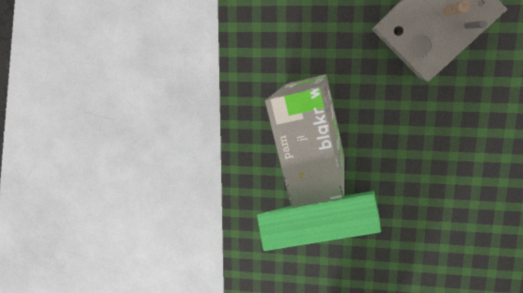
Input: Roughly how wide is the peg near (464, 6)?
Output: 8 millimeters
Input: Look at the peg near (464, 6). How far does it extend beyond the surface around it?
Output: 55 millimeters
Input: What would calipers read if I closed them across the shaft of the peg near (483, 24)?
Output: 5 millimeters
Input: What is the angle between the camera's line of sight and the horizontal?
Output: 74 degrees
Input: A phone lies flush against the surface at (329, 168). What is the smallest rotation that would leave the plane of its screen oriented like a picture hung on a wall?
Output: 90 degrees
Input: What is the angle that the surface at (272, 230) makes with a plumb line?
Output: 72 degrees
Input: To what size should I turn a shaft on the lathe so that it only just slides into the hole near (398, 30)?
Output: 8 millimeters
